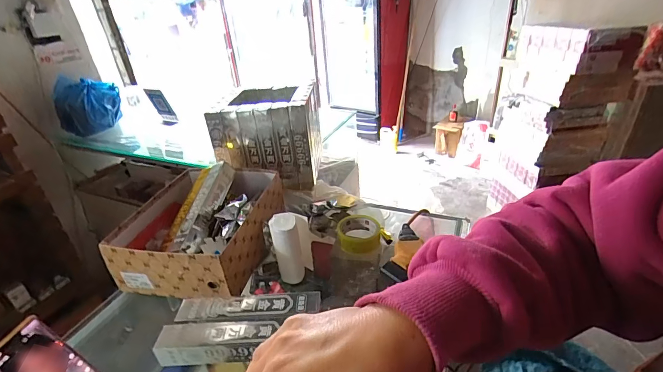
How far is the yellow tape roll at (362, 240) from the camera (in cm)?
76.3
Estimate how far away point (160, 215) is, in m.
0.682
